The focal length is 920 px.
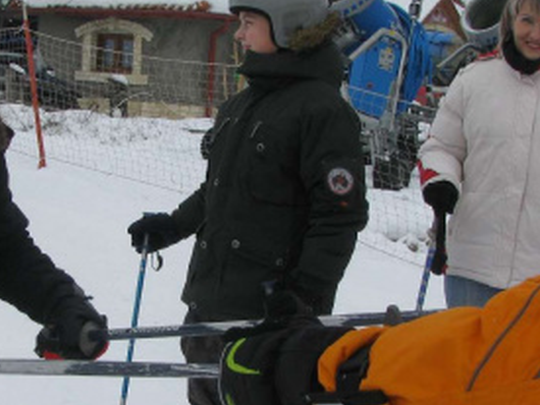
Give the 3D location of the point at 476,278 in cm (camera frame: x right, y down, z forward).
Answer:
(75, 28, 343)

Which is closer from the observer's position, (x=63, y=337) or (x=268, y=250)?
(x=63, y=337)

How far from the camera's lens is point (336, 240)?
2.94m

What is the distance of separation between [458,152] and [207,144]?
95 cm

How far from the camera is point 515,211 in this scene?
3360 mm

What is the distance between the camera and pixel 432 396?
4.33 feet

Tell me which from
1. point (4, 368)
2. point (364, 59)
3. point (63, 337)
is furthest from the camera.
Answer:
point (364, 59)

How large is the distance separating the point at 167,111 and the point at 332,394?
17.2m

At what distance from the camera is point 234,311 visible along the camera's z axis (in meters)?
3.13

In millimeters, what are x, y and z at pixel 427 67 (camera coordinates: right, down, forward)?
(2020, -1735, 12296)

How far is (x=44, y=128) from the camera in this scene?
40.5 feet

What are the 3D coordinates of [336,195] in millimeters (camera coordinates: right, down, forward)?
(209, -20, 2951)

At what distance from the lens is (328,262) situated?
2.92m

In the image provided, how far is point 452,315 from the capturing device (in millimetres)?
1387

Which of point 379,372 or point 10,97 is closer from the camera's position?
point 379,372

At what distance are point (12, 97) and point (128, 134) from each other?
3093mm

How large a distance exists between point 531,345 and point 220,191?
79.1 inches

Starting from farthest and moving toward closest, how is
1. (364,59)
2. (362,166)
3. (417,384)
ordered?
(364,59)
(362,166)
(417,384)

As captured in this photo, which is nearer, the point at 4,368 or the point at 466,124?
the point at 4,368

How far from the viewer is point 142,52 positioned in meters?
21.1

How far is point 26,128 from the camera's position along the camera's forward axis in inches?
476

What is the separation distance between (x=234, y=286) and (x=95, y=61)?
1920 centimetres

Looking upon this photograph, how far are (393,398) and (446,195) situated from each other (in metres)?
2.08
